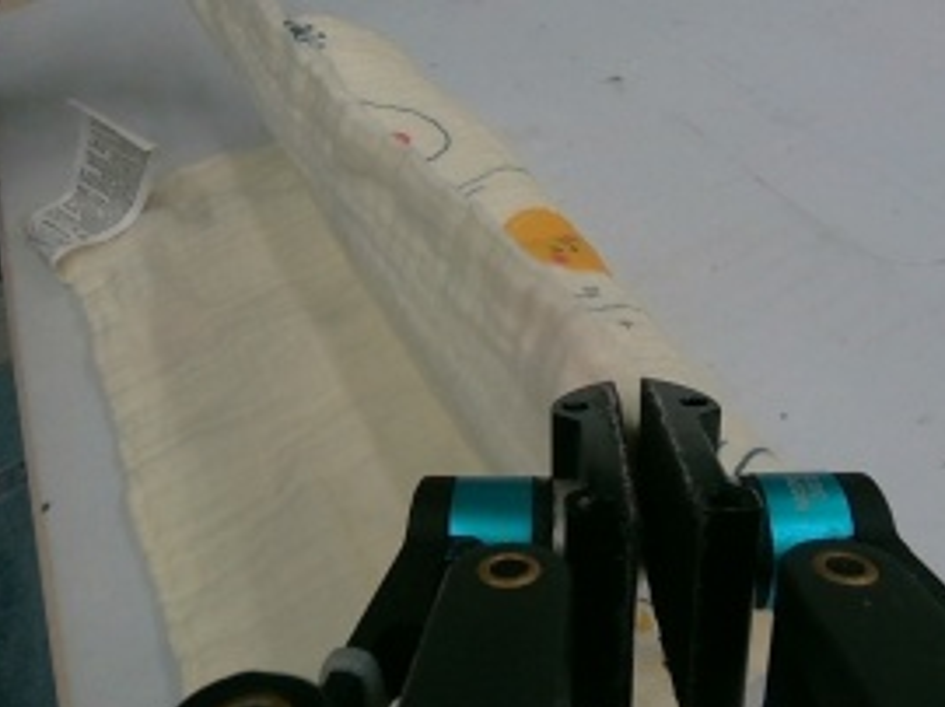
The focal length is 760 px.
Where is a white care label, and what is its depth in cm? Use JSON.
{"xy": [99, 204], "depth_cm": 29.6}
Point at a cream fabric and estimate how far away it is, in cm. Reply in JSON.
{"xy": [257, 323], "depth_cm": 25.9}
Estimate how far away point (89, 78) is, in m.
0.385
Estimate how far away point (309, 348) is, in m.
0.249
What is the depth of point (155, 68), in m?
0.385
